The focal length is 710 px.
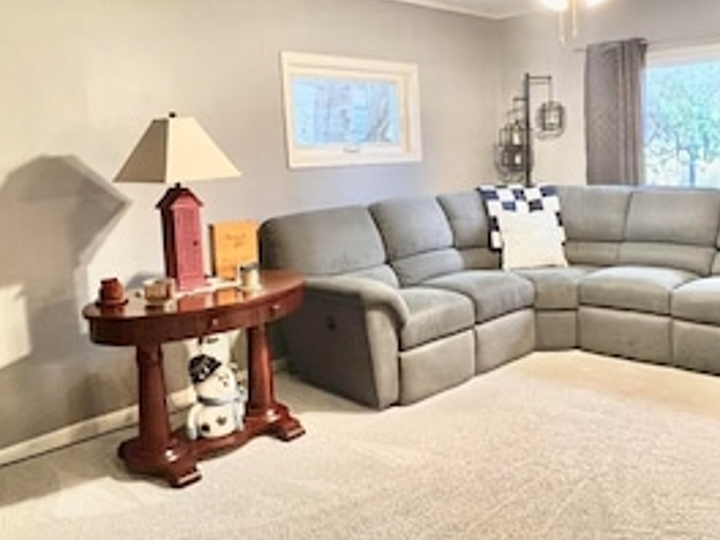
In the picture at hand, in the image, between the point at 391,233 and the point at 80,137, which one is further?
the point at 391,233

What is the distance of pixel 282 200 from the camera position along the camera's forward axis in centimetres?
433

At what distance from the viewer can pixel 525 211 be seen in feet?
16.3

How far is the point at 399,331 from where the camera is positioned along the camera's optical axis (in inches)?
143

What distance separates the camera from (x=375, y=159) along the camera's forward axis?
486 centimetres

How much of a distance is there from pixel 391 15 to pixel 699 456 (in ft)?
11.2

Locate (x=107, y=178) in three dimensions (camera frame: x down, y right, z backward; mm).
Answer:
(-467, -1233, -3514)

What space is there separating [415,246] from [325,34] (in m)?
1.49

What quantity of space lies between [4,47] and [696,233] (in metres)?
4.14

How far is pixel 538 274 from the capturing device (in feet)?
15.0

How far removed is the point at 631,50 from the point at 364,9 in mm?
1962

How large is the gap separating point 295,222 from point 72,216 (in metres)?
1.19

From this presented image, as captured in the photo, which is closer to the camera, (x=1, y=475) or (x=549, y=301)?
(x=1, y=475)

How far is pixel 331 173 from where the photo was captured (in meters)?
4.60

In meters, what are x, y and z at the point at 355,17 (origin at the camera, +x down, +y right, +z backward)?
(-1.70, -0.02, -4.59)

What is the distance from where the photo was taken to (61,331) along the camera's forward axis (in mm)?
3445

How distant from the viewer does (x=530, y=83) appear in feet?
18.4

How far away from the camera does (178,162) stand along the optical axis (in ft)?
9.89

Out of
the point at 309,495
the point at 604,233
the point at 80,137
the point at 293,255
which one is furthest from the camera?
the point at 604,233

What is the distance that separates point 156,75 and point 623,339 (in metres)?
3.05

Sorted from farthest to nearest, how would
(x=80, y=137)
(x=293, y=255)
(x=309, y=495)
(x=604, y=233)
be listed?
(x=604, y=233) → (x=293, y=255) → (x=80, y=137) → (x=309, y=495)

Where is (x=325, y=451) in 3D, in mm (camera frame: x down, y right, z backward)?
(783, -139, -3197)
